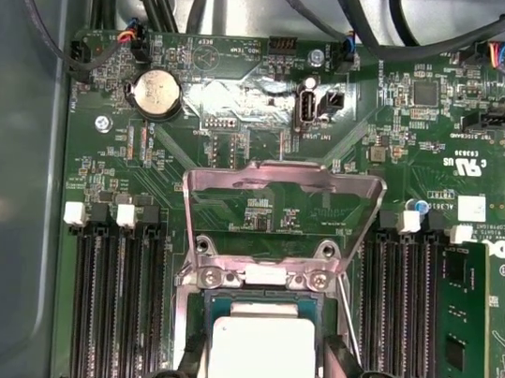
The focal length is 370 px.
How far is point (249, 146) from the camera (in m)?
0.17
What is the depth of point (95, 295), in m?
0.16
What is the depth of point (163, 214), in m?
0.17
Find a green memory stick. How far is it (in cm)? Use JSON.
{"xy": [466, 312], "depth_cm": 14.4}
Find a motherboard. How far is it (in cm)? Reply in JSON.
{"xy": [255, 123], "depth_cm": 16.9}
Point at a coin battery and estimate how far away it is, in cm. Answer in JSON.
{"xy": [156, 92], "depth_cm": 16.2}
